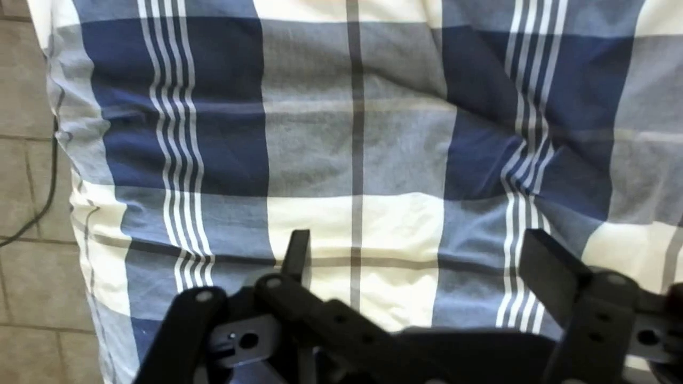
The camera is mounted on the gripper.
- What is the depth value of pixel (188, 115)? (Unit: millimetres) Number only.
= 335
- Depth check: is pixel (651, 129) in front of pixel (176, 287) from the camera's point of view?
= Yes
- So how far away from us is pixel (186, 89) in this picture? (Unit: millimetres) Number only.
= 330
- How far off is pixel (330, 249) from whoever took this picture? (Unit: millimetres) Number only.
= 361
